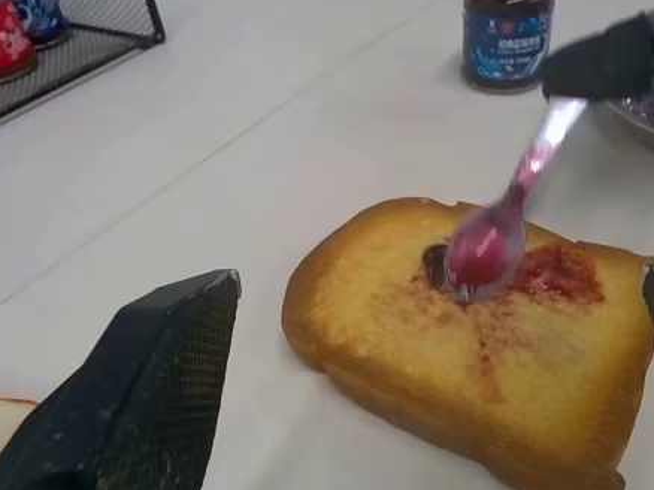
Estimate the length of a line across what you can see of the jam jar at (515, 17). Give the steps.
True span ≈ 5.1 cm
Endpoints: (465, 16), (550, 18)
Apparent span = √((550 − 465)² + (18 − 16)²) = 85 px
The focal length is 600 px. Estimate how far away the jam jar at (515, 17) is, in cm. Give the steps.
Depth = focal length × true span ÷ apparent span = 600 × 5.1 ÷ 85 = 36.0 cm
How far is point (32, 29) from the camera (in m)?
0.477
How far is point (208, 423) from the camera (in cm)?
8.5
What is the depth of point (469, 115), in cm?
37.0
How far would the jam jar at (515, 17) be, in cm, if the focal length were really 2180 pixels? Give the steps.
Depth = focal length × true span ÷ apparent span = 2180 × 5.1 ÷ 85 = 130.8 cm
